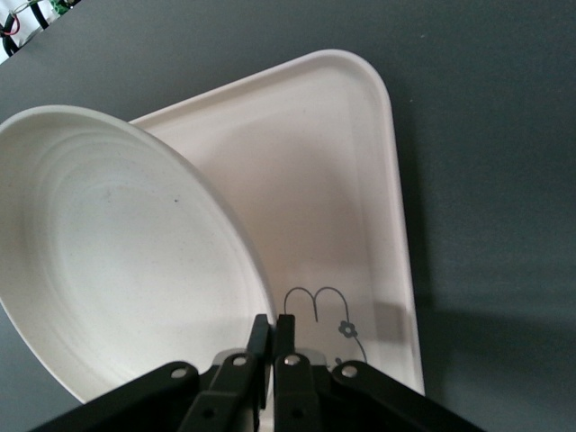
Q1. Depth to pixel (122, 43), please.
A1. It's roughly 262 millimeters from the lens.

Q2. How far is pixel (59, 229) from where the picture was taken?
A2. Around 193 millimeters.

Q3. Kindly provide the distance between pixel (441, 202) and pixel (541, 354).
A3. The distance is about 78 millimeters.

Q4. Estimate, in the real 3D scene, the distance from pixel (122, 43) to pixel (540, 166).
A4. I get 283 millimeters.

